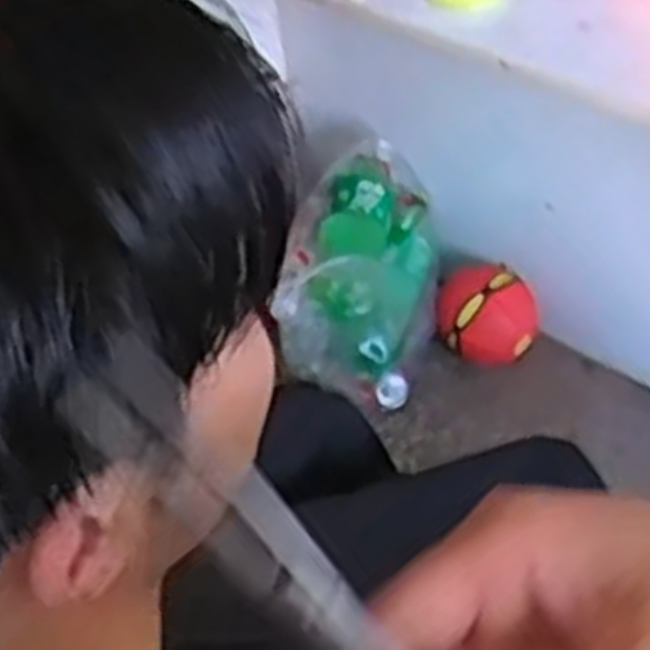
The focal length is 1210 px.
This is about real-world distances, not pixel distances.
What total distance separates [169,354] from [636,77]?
0.99 meters

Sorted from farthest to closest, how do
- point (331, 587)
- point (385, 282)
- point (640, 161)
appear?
point (385, 282)
point (640, 161)
point (331, 587)

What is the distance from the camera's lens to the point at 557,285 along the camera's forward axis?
182.2cm

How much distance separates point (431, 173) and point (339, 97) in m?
0.20

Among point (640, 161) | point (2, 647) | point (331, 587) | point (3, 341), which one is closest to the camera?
point (331, 587)

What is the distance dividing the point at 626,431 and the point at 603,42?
748mm

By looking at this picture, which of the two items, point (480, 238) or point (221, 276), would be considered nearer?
point (221, 276)

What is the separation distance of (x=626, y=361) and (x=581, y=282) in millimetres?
144

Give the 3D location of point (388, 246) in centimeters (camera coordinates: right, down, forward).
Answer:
(9.5, -11.8, 180.5)

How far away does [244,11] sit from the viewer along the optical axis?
1967mm

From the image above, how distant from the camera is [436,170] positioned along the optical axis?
1881 mm

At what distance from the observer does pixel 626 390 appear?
1835mm

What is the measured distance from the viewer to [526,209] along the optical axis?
1.75 m

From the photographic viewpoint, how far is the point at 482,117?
168.2 cm

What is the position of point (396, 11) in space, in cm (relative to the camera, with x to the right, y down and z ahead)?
(7.5, -32.8, 126.8)

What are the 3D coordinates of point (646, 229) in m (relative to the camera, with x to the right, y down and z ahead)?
(0.441, -0.132, 1.628)

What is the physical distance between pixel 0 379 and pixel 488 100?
4.689 feet

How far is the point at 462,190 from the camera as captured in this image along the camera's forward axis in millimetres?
1857

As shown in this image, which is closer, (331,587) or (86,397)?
(331,587)

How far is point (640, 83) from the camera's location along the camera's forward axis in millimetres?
1207

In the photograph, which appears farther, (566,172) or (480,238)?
(480,238)

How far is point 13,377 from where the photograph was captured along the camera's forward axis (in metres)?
0.29

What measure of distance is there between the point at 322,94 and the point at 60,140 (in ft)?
5.56
